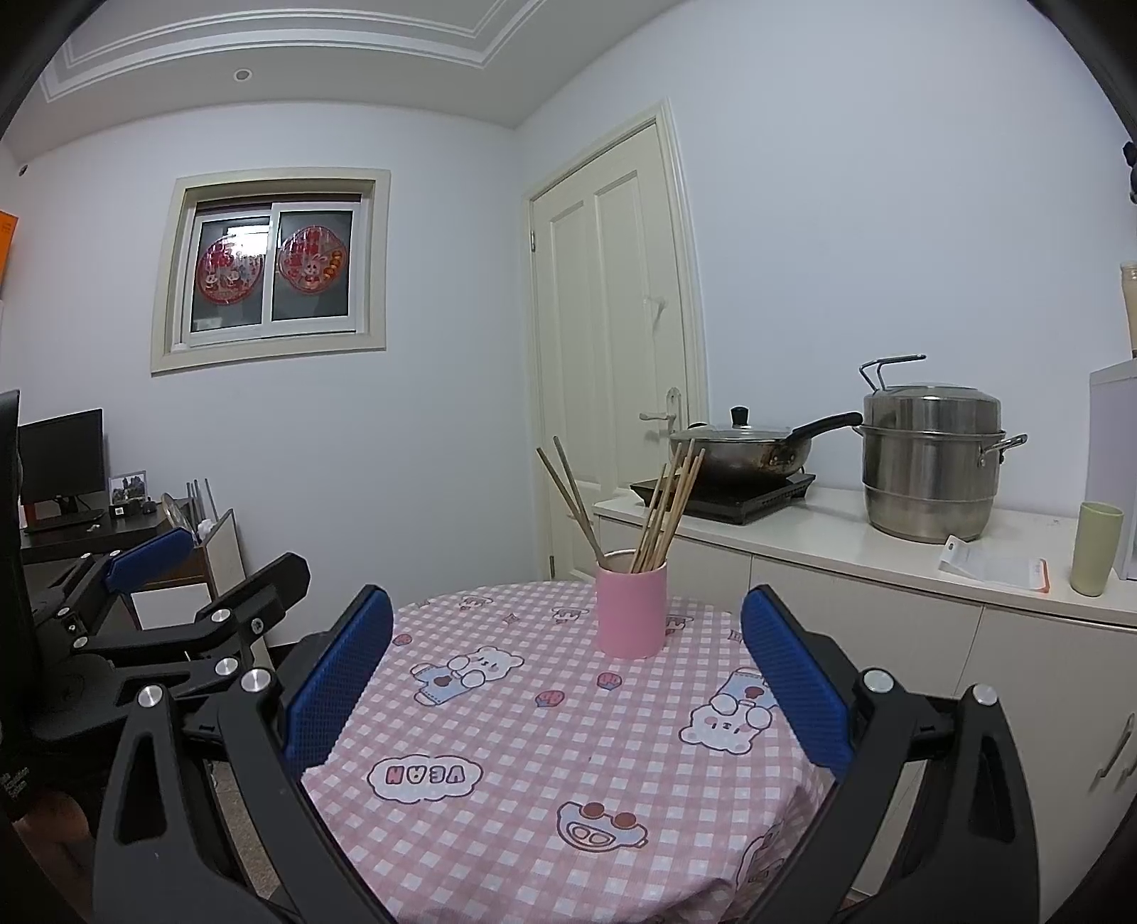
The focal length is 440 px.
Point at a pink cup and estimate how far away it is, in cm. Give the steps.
Position in the image: (629, 601)
Edges: (596, 605), (667, 604)
Size in pixels = sqrt((667 - 596)^2 + (605 - 604)^2) = 71 px
Physical size: about 7.9 cm
Depth = focal length * physical size / size in pixels = 440 * 7.9 / 71 = 49.0 cm
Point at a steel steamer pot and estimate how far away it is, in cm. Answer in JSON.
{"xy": [937, 444], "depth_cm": 47.7}
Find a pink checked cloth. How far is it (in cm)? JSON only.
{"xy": [507, 775], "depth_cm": 28.7}
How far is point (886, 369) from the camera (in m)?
0.787
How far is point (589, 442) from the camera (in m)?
1.736
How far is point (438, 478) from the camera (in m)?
1.833
